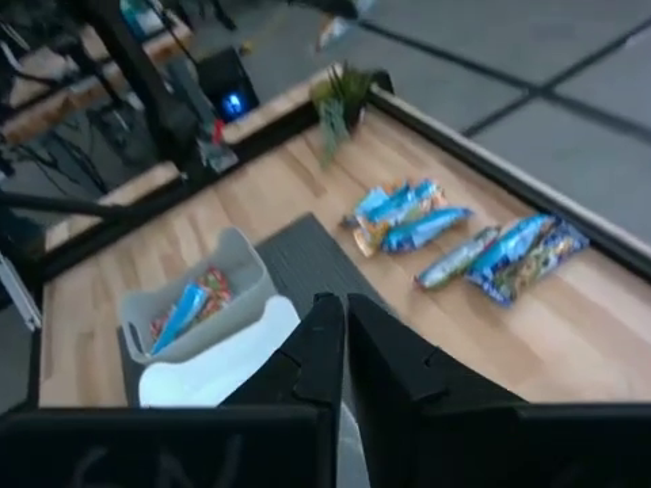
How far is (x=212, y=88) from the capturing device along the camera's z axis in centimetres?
211.4

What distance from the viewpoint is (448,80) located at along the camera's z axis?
7.806 feet

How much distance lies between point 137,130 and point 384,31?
1.77 m

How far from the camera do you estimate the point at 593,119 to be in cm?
184.5

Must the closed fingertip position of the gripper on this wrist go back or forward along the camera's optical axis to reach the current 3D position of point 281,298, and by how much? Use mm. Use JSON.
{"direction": "forward", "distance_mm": 397}

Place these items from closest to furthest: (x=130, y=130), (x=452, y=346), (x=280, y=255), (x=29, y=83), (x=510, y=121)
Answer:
(x=452, y=346) → (x=280, y=255) → (x=29, y=83) → (x=510, y=121) → (x=130, y=130)

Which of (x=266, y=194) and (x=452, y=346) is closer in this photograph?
(x=452, y=346)

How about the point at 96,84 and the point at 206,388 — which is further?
the point at 96,84

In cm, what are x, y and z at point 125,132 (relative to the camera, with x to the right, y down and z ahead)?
(-126.8, -70.8, 274.0)

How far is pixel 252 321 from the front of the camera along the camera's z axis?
1.809ft

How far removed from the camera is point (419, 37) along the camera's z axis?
2.81m

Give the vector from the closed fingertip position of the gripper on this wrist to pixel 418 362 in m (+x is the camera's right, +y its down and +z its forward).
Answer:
(0.008, 0.001, -0.038)

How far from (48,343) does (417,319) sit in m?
0.59

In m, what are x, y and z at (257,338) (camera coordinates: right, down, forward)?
(-0.084, 0.115, 0.537)

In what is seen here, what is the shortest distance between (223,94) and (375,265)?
5.978ft

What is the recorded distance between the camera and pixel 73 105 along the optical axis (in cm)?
155.2

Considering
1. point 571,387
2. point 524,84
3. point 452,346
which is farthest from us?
point 524,84

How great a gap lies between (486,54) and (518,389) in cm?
240.5

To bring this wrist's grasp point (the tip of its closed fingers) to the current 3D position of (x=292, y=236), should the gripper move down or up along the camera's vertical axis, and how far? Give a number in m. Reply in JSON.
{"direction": "up", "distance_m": 0.030}

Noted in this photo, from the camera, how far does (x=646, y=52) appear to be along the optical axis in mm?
2028

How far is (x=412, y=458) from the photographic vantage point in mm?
63

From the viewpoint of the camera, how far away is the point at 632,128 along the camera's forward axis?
1.75 metres

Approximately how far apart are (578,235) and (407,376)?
537 mm

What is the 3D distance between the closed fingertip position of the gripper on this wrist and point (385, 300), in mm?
460

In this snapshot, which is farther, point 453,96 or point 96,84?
point 453,96

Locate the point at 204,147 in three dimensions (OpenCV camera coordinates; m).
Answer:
(-0.243, -0.193, 0.872)

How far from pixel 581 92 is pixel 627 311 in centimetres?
188.2
